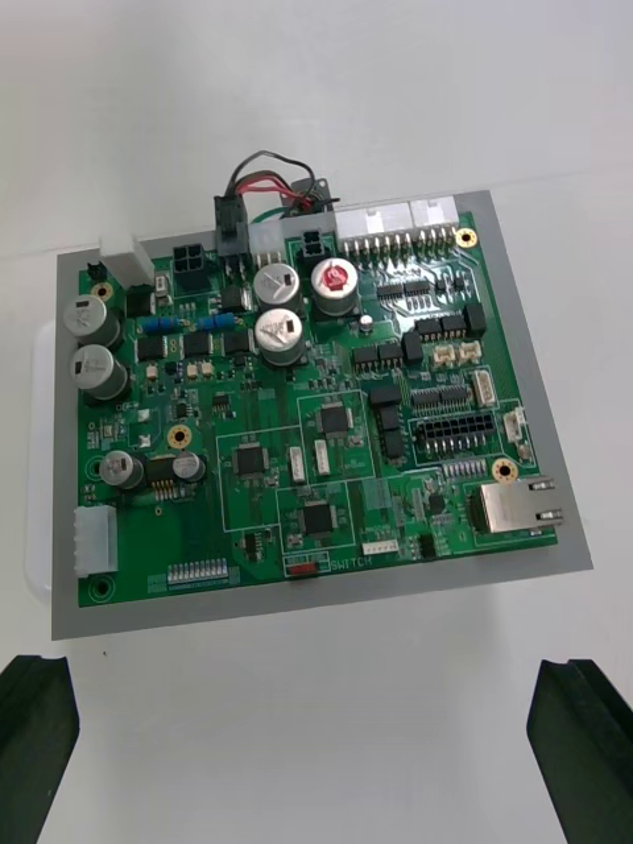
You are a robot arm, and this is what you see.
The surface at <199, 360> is 15 cm above the work surface.
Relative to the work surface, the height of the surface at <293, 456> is 15 cm.
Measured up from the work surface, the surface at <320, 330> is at 15 cm.
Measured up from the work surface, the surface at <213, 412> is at 15 cm.
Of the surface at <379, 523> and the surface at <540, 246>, the surface at <540, 246> is lower.
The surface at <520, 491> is 16 cm above the work surface.
